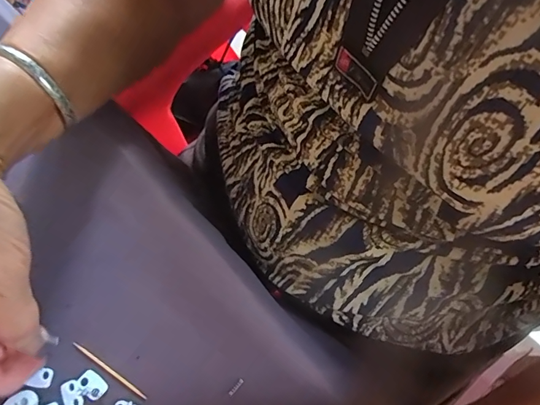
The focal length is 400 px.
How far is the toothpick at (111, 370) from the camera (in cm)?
26.0
